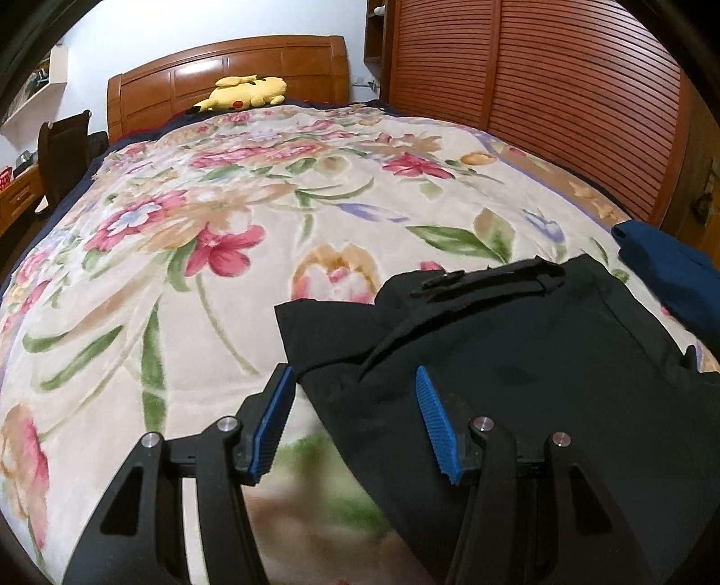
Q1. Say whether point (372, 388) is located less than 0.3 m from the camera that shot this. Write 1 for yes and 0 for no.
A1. 1

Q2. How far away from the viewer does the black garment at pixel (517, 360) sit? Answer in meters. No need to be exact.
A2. Its depth is about 0.13 m.

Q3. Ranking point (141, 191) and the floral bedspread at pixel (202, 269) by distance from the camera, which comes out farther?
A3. Point (141, 191), by depth.

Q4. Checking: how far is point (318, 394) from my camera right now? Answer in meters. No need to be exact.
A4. Maybe 0.14 m.

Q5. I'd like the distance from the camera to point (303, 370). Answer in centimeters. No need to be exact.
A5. The depth is 15 cm.

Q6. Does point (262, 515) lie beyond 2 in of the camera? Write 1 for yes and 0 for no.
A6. 1

